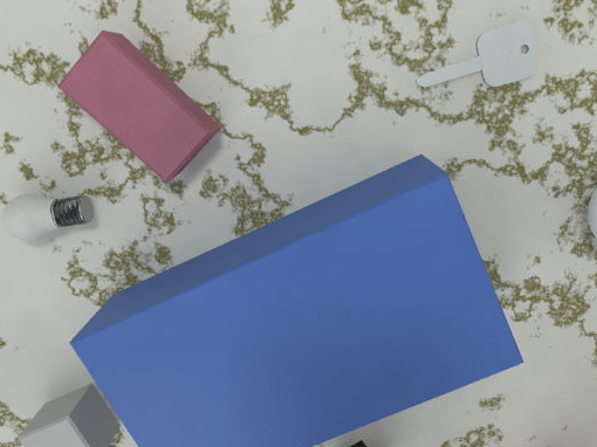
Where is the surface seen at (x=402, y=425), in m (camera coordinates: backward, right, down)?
(-0.290, 0.059, 0.114)

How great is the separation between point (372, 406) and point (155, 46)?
19.0 centimetres

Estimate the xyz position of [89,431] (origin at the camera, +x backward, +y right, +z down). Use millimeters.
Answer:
(-269, -107, 106)

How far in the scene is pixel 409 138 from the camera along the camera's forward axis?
0.246m

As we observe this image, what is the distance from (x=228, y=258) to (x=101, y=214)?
0.076 m

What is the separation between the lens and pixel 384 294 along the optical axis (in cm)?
21.3

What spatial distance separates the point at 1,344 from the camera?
283mm

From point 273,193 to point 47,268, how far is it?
12.3 cm

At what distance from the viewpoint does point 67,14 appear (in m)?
0.235

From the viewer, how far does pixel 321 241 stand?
8.16 inches

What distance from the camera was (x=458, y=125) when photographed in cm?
24.3

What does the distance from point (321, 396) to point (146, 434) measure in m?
0.081

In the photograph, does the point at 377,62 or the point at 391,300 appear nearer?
the point at 391,300

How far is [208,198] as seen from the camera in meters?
0.257

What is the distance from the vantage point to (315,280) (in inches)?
8.35

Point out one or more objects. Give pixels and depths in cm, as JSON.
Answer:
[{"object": "key", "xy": [494, 57], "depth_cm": 23.1}, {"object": "bulb", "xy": [43, 215], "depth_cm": 24.2}, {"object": "box", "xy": [301, 330], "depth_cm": 21.9}, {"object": "cube", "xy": [69, 433], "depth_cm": 26.1}]
